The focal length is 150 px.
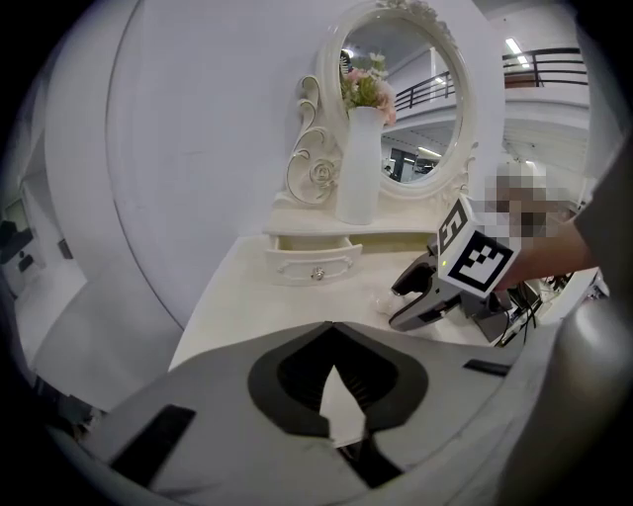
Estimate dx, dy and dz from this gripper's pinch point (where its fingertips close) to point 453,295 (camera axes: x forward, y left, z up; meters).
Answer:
(0.025, -0.140, 0.000)

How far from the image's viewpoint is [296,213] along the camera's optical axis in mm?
358

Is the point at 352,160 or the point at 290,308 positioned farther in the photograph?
the point at 352,160

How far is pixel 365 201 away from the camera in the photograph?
0.30 meters

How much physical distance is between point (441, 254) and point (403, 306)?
0.12 meters

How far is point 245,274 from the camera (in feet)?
0.96

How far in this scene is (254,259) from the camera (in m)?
0.34

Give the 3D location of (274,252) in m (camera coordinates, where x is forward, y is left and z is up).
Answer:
(0.236, 0.081, -0.006)

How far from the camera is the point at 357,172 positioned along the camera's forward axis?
0.897 feet

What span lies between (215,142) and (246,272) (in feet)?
1.14

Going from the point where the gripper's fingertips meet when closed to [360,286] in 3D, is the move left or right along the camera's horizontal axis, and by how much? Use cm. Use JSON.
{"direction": "right", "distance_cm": 6.5}

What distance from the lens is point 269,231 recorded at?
0.28 meters

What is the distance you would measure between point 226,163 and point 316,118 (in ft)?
0.84

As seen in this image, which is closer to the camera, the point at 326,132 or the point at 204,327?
the point at 204,327

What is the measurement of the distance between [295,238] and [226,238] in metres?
0.28

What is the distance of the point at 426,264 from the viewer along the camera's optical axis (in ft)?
0.67

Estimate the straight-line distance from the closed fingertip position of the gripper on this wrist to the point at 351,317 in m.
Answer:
0.13

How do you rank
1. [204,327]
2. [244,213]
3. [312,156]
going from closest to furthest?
[204,327] → [312,156] → [244,213]

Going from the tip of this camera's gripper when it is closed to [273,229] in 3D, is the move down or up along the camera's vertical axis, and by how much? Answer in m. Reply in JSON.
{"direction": "up", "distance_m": 0.091}

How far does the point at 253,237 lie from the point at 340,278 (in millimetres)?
295

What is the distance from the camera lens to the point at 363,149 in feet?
0.83

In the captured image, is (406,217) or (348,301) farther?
(406,217)

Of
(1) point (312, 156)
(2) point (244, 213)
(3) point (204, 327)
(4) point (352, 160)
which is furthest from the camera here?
(2) point (244, 213)

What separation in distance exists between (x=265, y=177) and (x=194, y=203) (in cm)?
23.7

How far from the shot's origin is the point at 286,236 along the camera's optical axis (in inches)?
11.35

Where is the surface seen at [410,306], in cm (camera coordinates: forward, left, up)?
(18.4, -12.2, -8.1)

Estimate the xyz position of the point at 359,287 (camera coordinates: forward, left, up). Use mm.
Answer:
(284, -70, -75)
